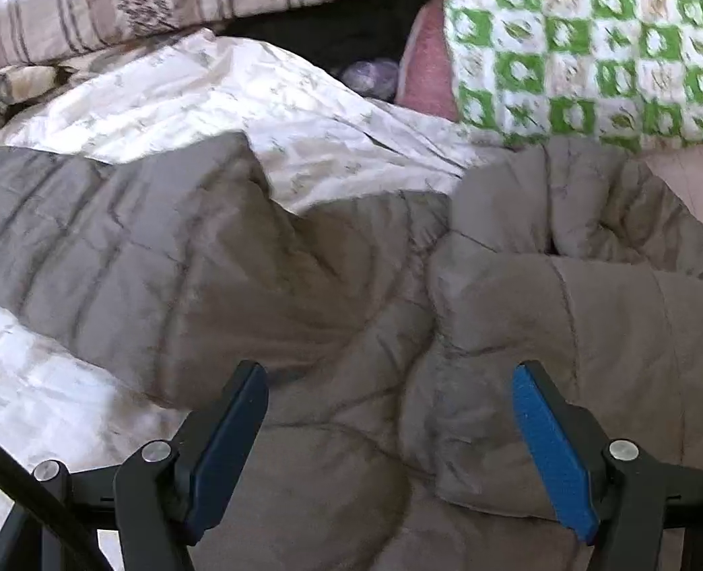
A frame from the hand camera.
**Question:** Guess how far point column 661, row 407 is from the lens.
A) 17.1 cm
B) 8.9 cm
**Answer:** A

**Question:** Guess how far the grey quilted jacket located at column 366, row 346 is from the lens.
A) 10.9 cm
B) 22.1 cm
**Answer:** B

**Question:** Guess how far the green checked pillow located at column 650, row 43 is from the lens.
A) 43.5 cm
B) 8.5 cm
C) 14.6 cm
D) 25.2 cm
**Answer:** D

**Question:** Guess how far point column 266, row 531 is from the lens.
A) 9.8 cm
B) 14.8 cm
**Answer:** B

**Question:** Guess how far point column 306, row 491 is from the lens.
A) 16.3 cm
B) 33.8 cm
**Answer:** A

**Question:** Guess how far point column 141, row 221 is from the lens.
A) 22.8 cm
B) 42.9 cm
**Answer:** A

